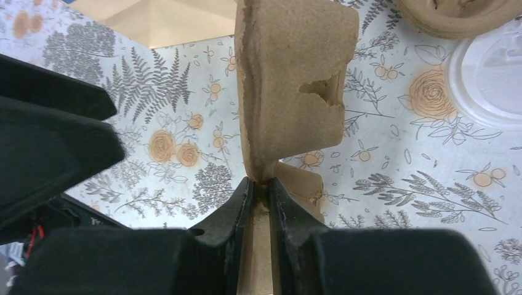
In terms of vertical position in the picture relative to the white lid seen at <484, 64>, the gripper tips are further down.
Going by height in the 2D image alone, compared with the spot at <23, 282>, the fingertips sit higher.
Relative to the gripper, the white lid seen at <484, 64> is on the right.
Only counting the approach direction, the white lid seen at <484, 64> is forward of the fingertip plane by 0.093 m.
